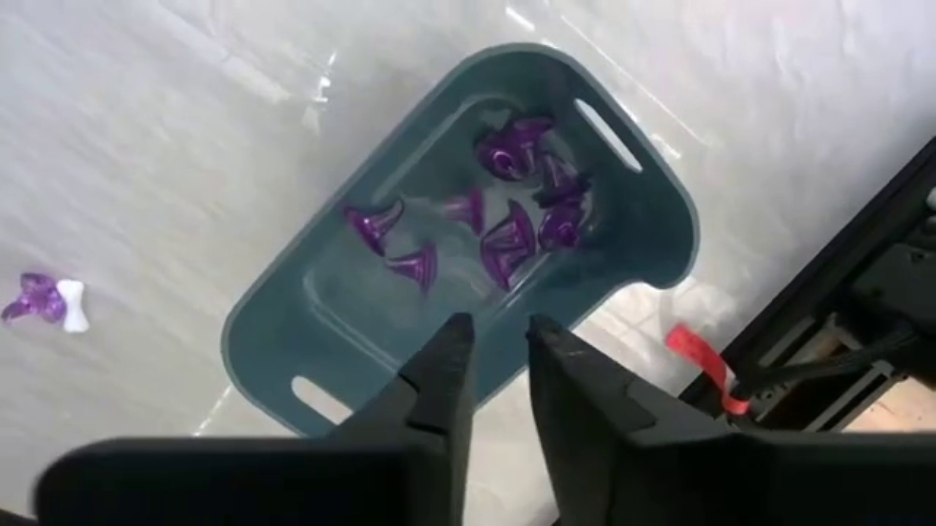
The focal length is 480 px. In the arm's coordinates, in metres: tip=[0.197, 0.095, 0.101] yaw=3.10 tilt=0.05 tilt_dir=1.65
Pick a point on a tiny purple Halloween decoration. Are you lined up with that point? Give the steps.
Tiny purple Halloween decoration: pixel (375, 224)
Going straight down, the gripper lands at: (489, 207)
Error right in the image ~ -0.049 m
Error up in the image ~ -0.007 m
Image right, in the arm's axes = (cos(yaw), sin(yaw)) = (cos(3.10), sin(3.10)) = (-0.999, 0.042)
Image up, in the arm's axes = (-sin(yaw), cos(yaw)) = (-0.042, -0.999)
Move = error right * image right + error up * image up = -0.049 * (-0.999, 0.042) + (-0.007) * (-0.042, -0.999) = (0.049, 0.005) m
New position = tip + move = (0.197, 0.095) + (0.049, 0.005) = (0.246, 0.100) m
Length of the move = sqrt(0.049**2 + 0.005**2) = 0.049 m
Lined up (within 0.02 m)? 0.049 >= 0.02, so no
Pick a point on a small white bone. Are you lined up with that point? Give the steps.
Small white bone: pixel (69, 287)
Going straight down, the gripper lands at: (489, 207)
Error right in the image ~ -0.184 m
Error up in the image ~ -0.034 m
Image right, in the arm's axes = (cos(yaw), sin(yaw)) = (cos(3.10), sin(3.10)) = (-0.999, 0.042)
Image up, in the arm's axes = (-sin(yaw), cos(yaw)) = (-0.042, -0.999)
Move = error right * image right + error up * image up = -0.184 * (-0.999, 0.042) + (-0.034) * (-0.042, -0.999) = (0.185, 0.026) m
New position = tip + move = (0.197, 0.095) + (0.185, 0.026) = (0.382, 0.121) m
Length of the move = sqrt(0.185**2 + 0.026**2) = 0.187 m
Lined up (within 0.02 m)? 0.187 >= 0.02, so no
